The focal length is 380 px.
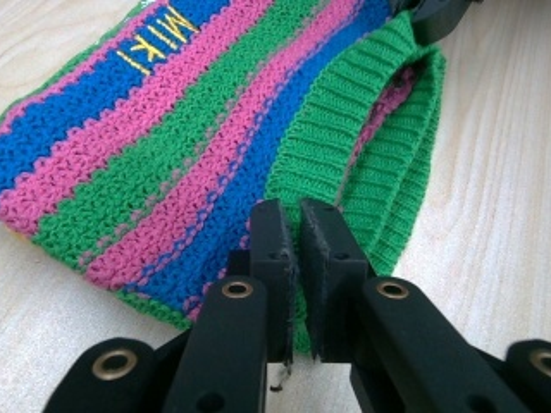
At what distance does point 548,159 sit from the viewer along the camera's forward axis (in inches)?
6.51

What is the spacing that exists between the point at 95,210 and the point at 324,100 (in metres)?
0.076

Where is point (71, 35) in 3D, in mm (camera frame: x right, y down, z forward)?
(-92, -77, 163)

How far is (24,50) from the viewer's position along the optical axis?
155 millimetres

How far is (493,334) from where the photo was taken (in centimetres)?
12.7

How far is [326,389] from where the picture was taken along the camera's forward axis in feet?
0.369

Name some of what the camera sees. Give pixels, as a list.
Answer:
- green ribbed band (341, 110)

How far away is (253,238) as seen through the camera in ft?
0.272

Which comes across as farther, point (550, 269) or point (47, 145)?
point (550, 269)

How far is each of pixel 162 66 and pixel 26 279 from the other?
8.0 cm

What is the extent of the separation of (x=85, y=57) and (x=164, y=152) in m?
0.040

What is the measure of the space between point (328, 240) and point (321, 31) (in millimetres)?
110

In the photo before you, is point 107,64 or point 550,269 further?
point 550,269

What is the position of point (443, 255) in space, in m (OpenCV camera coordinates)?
(0.061, 0.018, 0.138)

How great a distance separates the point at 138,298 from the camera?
8.7 cm

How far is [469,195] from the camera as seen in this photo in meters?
0.151

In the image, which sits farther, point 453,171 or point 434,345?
point 453,171

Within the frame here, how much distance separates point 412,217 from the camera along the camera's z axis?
4.63 inches
